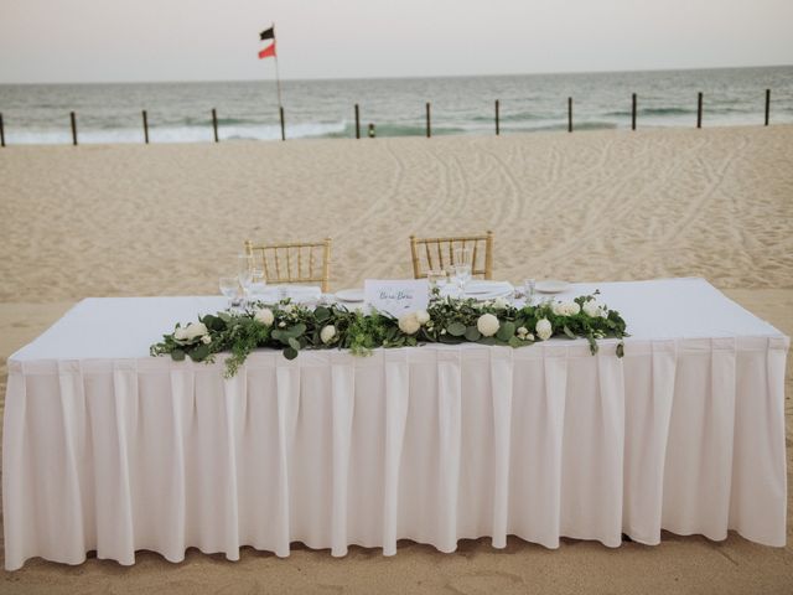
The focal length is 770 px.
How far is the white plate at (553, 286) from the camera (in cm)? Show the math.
Edges: (534, 287), (568, 287)
Actual span ~ 14.7 cm
Span in the image = 568 - 534 = 34 px
Depth = focal length * actual span / span in the image = 770 * 14.7 / 34 = 332.9 cm
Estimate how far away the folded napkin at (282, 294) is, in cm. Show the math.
Edges: (251, 294), (322, 294)
Actual span ~ 29.7 cm
Span in the image = 322 - 251 = 71 px
Depth = focal length * actual span / span in the image = 770 * 29.7 / 71 = 322.1 cm
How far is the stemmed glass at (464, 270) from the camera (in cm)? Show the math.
Edges: (463, 247), (462, 293)
Actual span ~ 18.7 cm
Span in the image = sqrt((463 - 462)**2 + (293 - 247)**2) = 46 px
Depth = focal length * actual span / span in the image = 770 * 18.7 / 46 = 313.0 cm
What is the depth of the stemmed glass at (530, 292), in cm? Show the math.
Edges: (529, 279), (529, 305)
Actual span ~ 10.5 cm
Span in the image = 305 - 279 = 26 px
Depth = focal length * actual span / span in the image = 770 * 10.5 / 26 = 311.0 cm
